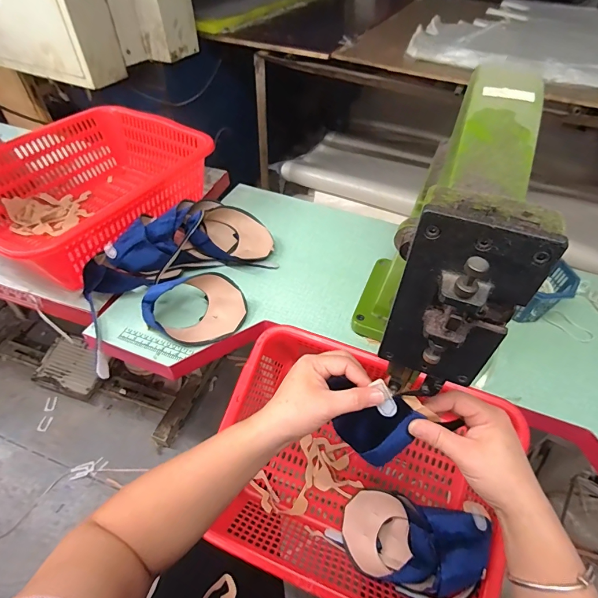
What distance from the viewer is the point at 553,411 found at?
20.14 inches

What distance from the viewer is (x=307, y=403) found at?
0.332 metres

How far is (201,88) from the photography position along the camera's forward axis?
136.7 cm

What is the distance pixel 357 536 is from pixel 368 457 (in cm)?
30.1

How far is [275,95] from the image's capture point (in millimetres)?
2021

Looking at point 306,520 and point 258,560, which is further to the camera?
point 306,520

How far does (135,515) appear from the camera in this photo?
1.115 feet

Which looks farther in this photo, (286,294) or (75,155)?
(75,155)

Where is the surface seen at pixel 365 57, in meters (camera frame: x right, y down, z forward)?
(0.215, -0.770, 1.157)

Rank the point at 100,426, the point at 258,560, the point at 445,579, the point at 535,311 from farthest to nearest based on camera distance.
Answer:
the point at 100,426 → the point at 535,311 → the point at 258,560 → the point at 445,579

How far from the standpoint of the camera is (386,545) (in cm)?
55.8

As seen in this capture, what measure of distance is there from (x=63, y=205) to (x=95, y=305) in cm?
31.5

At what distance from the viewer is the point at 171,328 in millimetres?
571

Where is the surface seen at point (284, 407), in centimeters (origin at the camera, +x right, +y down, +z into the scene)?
(-1.3, 10.1, 33.8)

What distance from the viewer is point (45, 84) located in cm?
136.5

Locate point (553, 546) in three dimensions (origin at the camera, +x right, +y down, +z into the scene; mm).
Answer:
(204, 198, 282)

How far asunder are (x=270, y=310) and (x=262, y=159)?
1.013m

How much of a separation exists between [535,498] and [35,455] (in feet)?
4.362

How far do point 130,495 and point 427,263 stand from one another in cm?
34.5

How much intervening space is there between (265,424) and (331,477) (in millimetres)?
340

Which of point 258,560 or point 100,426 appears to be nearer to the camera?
point 258,560

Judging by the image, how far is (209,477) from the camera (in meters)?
0.346

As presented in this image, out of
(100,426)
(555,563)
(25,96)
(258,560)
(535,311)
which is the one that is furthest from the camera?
(25,96)
